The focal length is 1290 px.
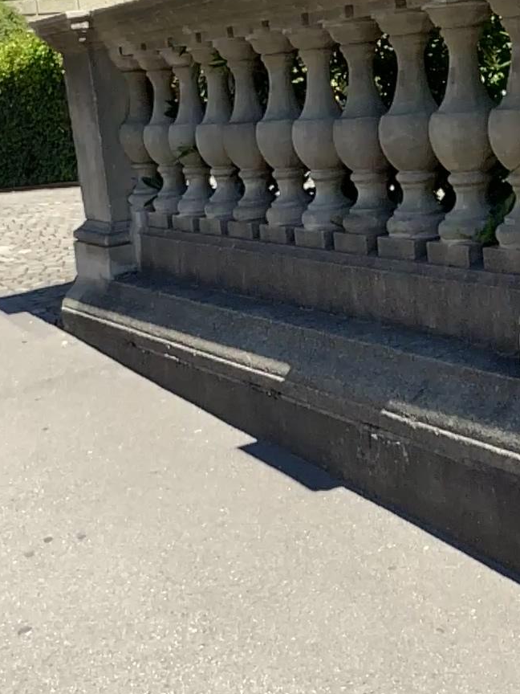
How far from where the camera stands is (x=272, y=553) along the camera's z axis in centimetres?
325

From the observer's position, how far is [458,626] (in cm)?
279

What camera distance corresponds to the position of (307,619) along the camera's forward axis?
290cm

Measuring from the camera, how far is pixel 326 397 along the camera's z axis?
366 cm

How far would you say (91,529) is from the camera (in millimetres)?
3495

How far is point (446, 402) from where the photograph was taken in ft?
10.4

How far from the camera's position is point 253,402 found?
4136 mm

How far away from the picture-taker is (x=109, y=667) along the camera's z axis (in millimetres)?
2774
